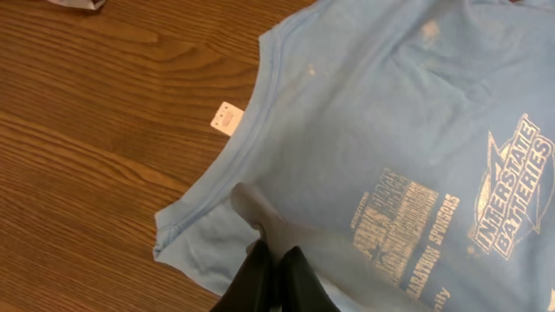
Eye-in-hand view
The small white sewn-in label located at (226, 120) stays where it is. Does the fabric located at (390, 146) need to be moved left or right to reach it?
Left.

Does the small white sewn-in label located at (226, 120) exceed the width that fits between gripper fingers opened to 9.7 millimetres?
Yes.

